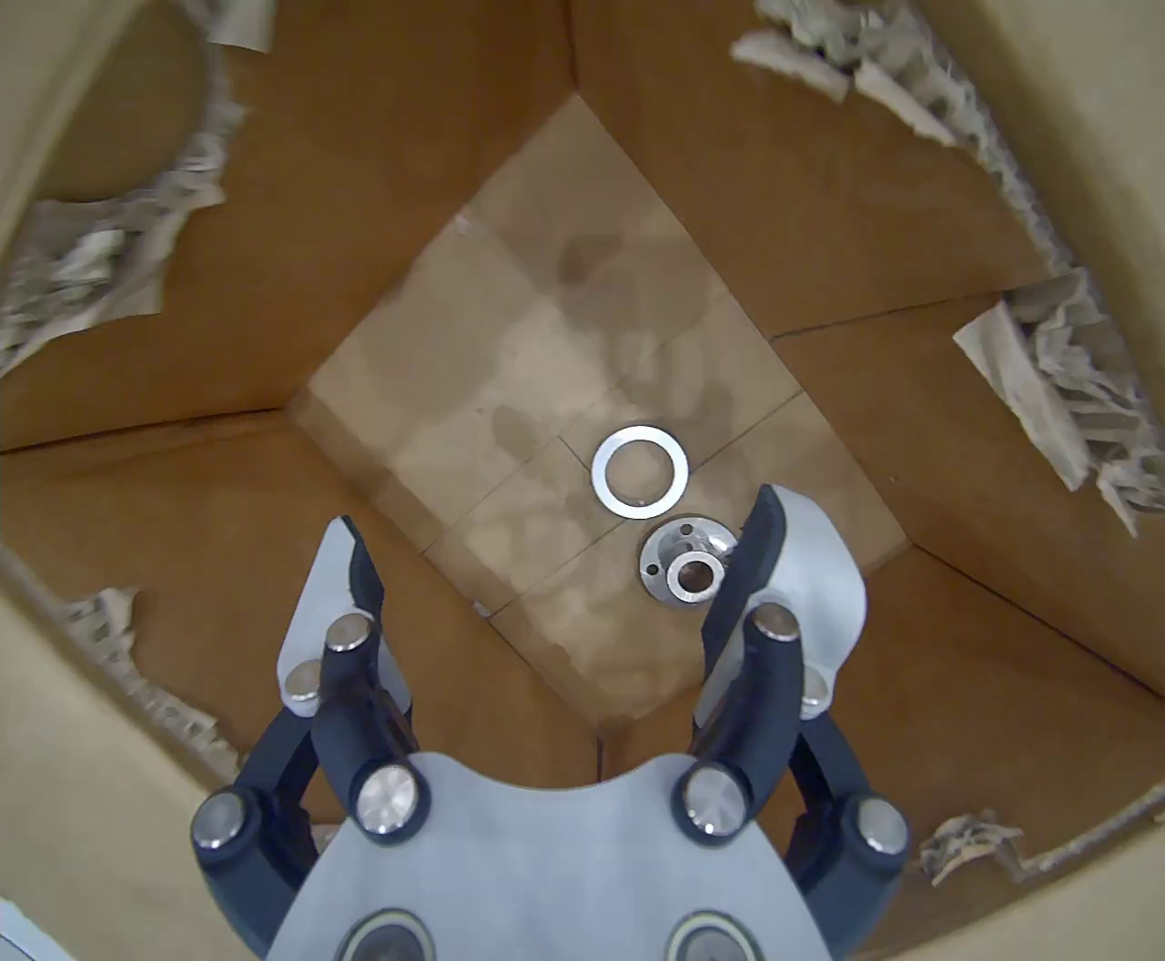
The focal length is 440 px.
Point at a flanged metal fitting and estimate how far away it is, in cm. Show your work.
Location: (674, 547)
Edges: (666, 604), (700, 516)
Span in pixels = √((700 − 666)² + (604 − 516)²) = 94 px
Real span ≈ 5.5 cm
Distance from the camera = focal length × real span ÷ span in pixels = 440 × 5.5 ÷ 94 = 25.7 cm
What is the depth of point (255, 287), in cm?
15.9
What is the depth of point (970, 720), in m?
0.154
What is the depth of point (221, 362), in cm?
18.0
